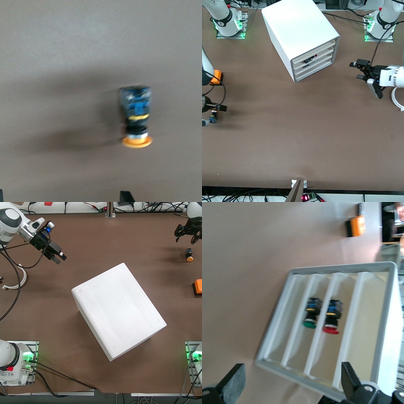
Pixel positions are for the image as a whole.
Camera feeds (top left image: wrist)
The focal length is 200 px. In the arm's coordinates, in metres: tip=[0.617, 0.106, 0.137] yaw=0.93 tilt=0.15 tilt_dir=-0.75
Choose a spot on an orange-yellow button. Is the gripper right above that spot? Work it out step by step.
Orange-yellow button: pixel (136, 142)
Where the gripper would land: (69, 139)
Gap right in the image ≈ 0.093 m
Gap up in the image ≈ 0.004 m
Image right, in the arm's axes = (cos(yaw), sin(yaw)) = (cos(0.93), sin(0.93)) = (0.598, 0.802)
Image up, in the arm's axes = (-sin(yaw), cos(yaw)) = (-0.802, 0.598)
Move = gap right · image right + gap up · image up = 0.093 · (0.598, 0.802) + 0.004 · (-0.802, 0.598) = (0.052, 0.077) m
New position = tip + move = (0.617, 0.106) + (0.052, 0.077) = (0.669, 0.183) m
Distance to move = √(0.052² + 0.077²) = 0.093 m
Lined up (within 0.02 m)? 0.093 ≥ 0.02, so no
